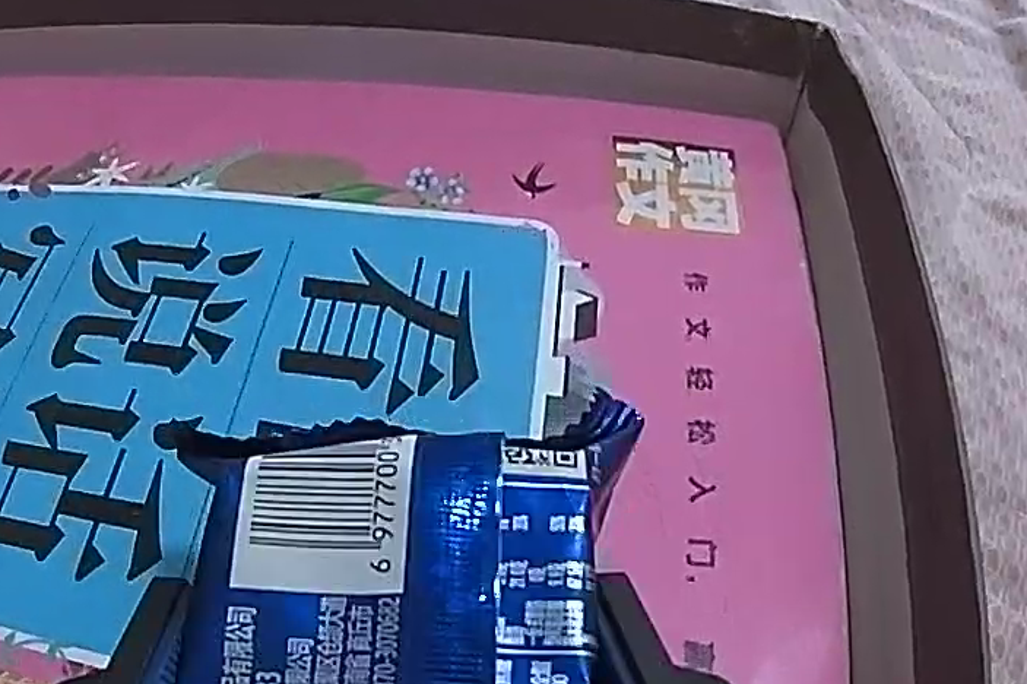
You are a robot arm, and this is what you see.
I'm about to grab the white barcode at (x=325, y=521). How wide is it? roughly 2.0 cm
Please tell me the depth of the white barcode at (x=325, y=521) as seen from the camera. The camera is 10.6 cm from the white barcode at (x=325, y=521).
